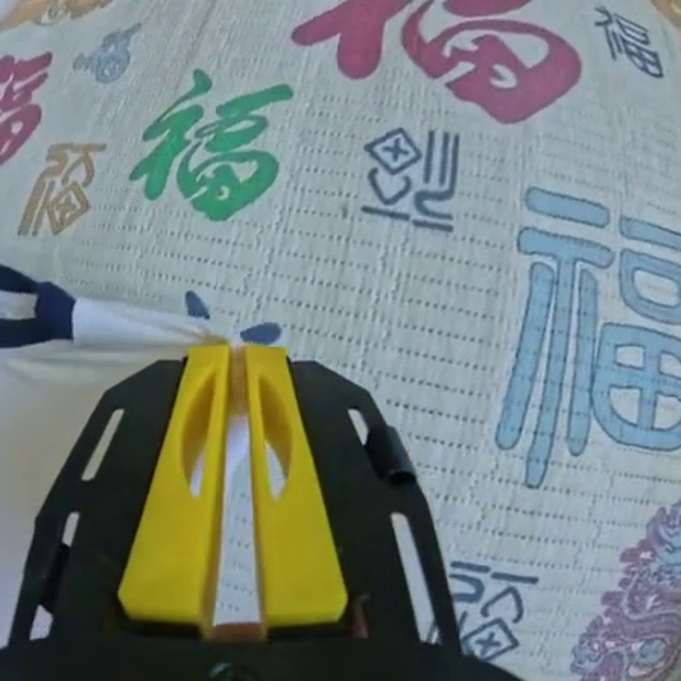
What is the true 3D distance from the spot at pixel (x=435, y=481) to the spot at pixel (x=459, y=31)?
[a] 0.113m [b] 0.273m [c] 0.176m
[b]
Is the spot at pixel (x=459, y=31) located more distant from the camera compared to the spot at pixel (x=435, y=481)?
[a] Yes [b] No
[a]
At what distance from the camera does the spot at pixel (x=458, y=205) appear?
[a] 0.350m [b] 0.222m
[b]
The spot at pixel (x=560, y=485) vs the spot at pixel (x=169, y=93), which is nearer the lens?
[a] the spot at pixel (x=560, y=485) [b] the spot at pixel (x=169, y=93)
[a]
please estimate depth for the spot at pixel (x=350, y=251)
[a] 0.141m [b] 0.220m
[b]
